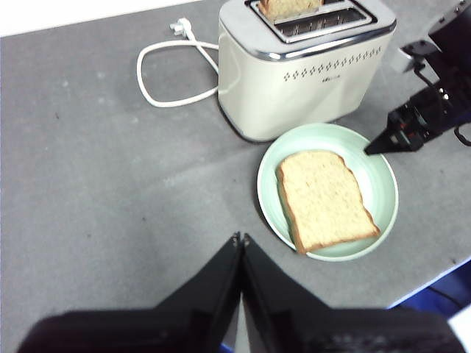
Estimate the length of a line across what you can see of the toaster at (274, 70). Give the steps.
Physical size ≈ 24.6 cm
Edge pixels: (218, 70), (376, 70)
Size in pixels = 376 − 218 = 158 px
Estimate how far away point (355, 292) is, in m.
0.434
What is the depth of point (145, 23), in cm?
76.0
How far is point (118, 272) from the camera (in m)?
0.430
